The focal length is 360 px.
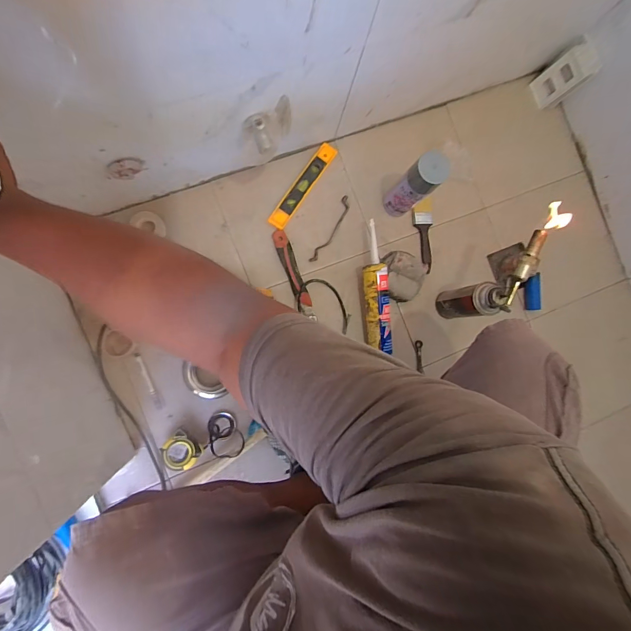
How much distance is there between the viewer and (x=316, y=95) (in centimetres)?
62.7

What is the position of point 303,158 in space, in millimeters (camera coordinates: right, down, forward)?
(-26, -354, 801)

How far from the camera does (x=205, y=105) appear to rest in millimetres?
538

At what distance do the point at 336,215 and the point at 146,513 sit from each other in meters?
0.643

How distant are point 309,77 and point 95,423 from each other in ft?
2.277

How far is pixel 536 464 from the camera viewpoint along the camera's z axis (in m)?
0.164

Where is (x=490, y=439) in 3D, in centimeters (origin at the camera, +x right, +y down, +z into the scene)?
(8.6, 6.1, 17.5)

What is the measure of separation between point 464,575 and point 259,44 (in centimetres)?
57.0

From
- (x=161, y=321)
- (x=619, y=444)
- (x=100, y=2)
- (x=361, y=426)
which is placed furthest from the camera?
(x=619, y=444)

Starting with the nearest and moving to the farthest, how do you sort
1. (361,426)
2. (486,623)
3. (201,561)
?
(486,623) < (361,426) < (201,561)

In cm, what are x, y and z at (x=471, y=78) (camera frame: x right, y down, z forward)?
(35.3, -53.4, 78.8)

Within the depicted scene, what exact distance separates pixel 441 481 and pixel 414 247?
729 mm

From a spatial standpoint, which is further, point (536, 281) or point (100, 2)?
point (536, 281)

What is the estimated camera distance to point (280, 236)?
777mm

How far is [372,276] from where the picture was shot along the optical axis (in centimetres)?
75.9

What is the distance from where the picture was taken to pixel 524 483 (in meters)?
0.156

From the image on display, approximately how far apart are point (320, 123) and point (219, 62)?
304mm

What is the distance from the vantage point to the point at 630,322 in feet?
3.027

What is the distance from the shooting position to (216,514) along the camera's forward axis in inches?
17.71

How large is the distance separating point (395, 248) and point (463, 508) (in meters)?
0.727

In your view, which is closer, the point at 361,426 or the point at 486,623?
the point at 486,623

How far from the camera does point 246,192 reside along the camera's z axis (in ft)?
2.586

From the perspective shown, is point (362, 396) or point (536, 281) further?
point (536, 281)
